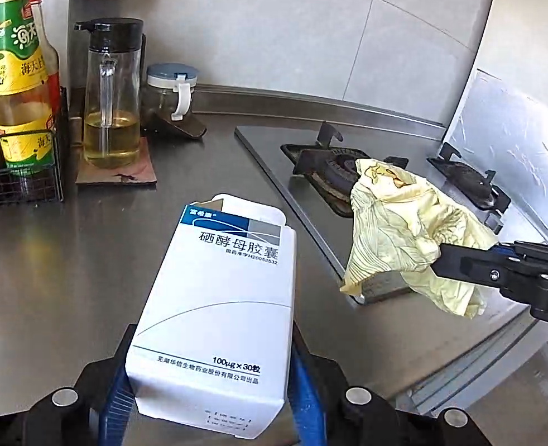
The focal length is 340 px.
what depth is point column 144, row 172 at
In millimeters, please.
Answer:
424
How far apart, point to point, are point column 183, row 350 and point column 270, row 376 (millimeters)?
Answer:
26
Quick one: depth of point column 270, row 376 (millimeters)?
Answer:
92
